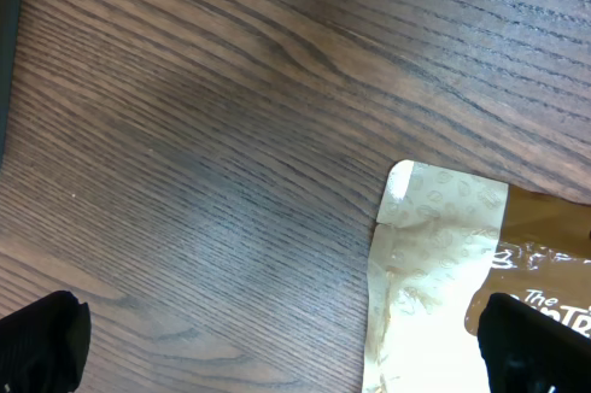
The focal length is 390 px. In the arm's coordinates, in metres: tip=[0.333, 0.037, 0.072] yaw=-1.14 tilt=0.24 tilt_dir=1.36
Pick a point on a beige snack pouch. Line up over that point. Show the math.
Beige snack pouch: at (477, 238)
Where the gripper would land: (304, 197)
Gap right in the image ≈ 0.071 m
Gap up in the image ≈ -0.010 m
Image right, in the arm's axes = (cos(yaw), sin(yaw)) = (cos(-1.14), sin(-1.14)) = (0.418, -0.909)
Image up, in the arm's axes = (-sin(yaw), cos(yaw)) = (0.909, 0.418)
Move = gap right × image right + gap up × image up = 0.071 × (0.418, -0.909) + (-0.010) × (0.909, 0.418) = (0.021, -0.069) m
New position = tip + move = (0.333, 0.037) + (0.021, -0.069) = (0.354, -0.032) m
Distance to move = √(0.021² + (-0.069)²) = 0.072 m
Lined up before the move (within 0.02 m)? 0.072 ≥ 0.02, so no
